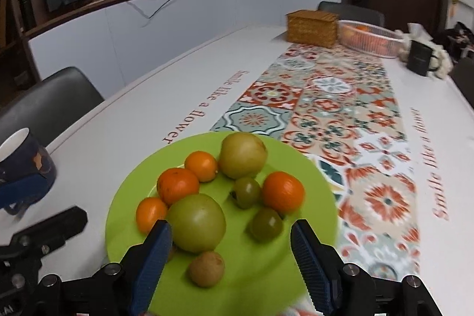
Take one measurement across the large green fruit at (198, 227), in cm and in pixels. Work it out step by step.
Actual span ≈ 4.5 cm
Edge pixels: (187, 195), (206, 250)
Apparent span = √((206 - 187)² + (250 - 195)²) = 58 px
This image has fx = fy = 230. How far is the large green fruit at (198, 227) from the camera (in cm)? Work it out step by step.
Depth = focal length × actual span / apparent span = 230 × 4.5 / 58 = 17.8 cm
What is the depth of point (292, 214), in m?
0.21
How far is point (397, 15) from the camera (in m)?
1.36
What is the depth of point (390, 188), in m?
0.23
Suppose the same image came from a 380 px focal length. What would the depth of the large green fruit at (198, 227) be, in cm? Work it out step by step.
Depth = focal length × actual span / apparent span = 380 × 4.5 / 58 = 29.5 cm
